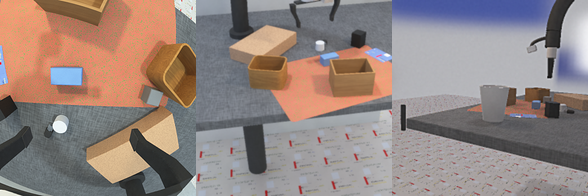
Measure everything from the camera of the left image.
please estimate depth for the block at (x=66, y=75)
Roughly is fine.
7 inches
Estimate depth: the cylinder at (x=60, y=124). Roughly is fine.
9 inches
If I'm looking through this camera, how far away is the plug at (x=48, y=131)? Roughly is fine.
9 inches
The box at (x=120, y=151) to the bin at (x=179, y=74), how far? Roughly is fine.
8 inches
